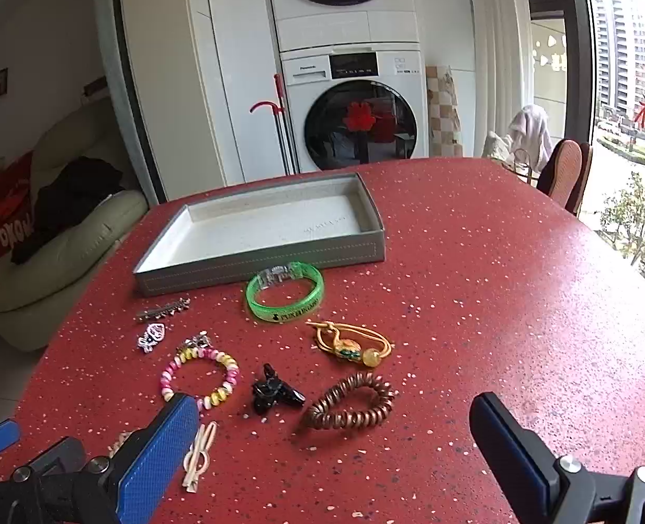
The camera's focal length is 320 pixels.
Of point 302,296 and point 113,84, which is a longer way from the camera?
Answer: point 113,84
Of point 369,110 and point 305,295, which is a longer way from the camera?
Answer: point 369,110
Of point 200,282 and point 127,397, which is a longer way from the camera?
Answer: point 200,282
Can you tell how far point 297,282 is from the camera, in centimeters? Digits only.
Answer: 32.8
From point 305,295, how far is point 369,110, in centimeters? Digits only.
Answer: 121.5
